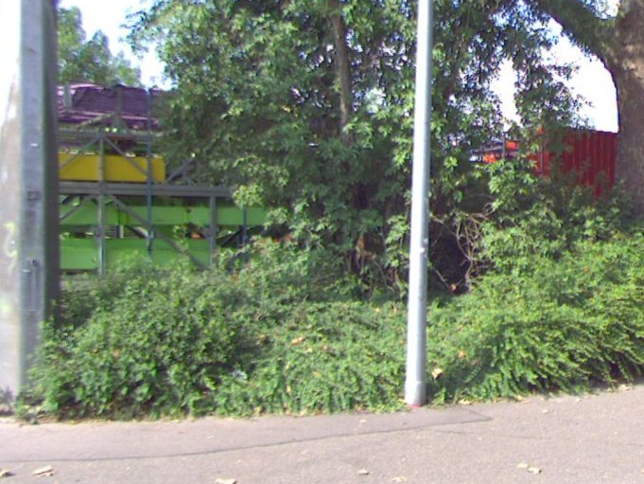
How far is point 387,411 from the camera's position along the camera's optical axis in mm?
8108

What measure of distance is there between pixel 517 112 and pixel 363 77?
1.70 metres

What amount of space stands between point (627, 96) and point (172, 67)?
17.8 feet

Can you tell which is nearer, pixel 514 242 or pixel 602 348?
pixel 602 348

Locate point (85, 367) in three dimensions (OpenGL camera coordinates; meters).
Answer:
(-1.82, -0.96, -7.90)

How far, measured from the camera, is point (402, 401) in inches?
330

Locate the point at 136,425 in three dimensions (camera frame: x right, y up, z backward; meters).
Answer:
(-1.40, -1.38, -7.69)

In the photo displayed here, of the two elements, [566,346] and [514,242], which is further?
[514,242]

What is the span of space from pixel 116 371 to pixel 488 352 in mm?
3328

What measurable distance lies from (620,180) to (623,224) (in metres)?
1.06

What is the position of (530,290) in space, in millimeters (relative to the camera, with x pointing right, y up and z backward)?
(2133, -469, -9429)

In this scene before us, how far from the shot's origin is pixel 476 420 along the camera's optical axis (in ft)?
25.4

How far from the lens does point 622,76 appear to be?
37.3ft

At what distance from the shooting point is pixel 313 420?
25.6ft

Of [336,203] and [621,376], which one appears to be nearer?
[621,376]

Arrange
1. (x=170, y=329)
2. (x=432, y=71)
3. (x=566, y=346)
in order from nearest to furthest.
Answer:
(x=170, y=329)
(x=566, y=346)
(x=432, y=71)

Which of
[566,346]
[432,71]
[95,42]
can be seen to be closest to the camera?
[566,346]

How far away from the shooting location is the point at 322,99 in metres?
10.1

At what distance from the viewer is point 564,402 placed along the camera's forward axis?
27.6ft

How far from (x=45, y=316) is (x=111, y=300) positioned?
1.66ft

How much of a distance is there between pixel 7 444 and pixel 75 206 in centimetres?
896

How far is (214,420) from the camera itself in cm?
792

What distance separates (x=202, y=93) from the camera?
957 centimetres
